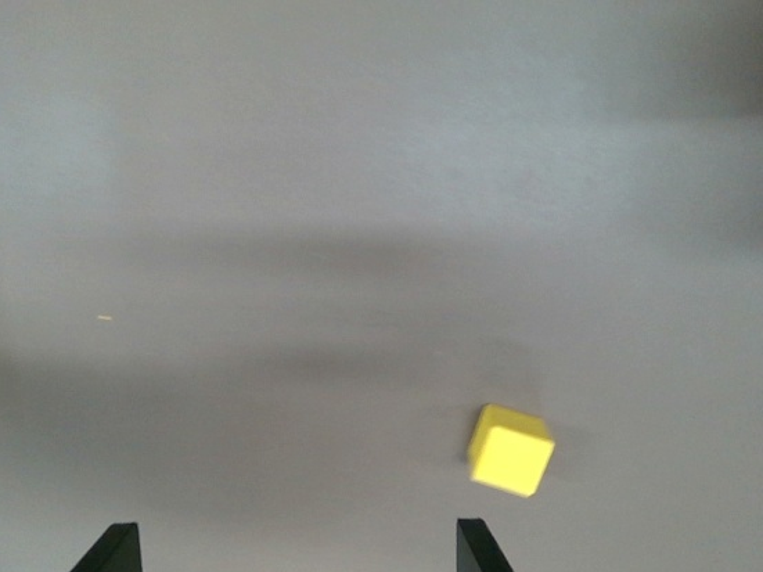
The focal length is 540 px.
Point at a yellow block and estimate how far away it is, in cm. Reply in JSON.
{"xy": [511, 446], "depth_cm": 42.3}
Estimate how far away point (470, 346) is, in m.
0.453
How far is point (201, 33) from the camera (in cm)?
42.8
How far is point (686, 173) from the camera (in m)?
0.391
